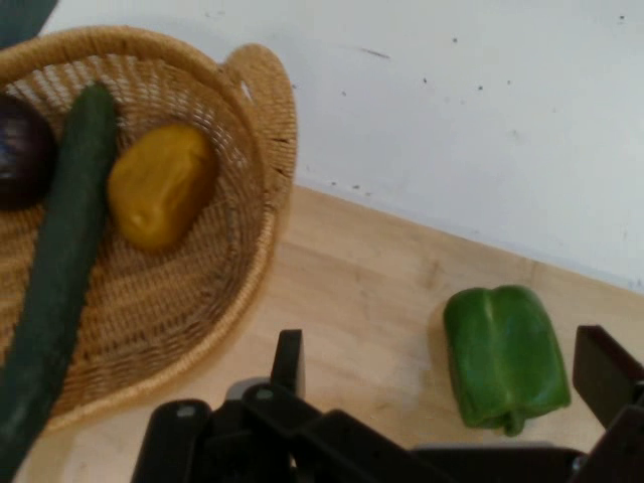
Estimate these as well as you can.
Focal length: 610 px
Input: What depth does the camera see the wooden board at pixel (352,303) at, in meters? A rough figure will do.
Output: Along the camera's viewing axis, the wooden board at pixel (352,303) is 0.43 m out.
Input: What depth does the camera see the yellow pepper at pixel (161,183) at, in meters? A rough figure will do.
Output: Along the camera's viewing axis, the yellow pepper at pixel (161,183) is 0.40 m out.
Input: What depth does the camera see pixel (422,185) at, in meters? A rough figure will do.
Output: Along the camera's viewing axis, pixel (422,185) is 0.46 m out.
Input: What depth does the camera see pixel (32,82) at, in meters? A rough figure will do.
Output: Along the camera's viewing axis, pixel (32,82) is 0.45 m out.
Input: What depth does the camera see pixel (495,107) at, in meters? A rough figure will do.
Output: Along the camera's viewing axis, pixel (495,107) is 0.47 m out.
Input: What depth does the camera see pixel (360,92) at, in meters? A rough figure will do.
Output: Along the camera's viewing axis, pixel (360,92) is 0.49 m out.
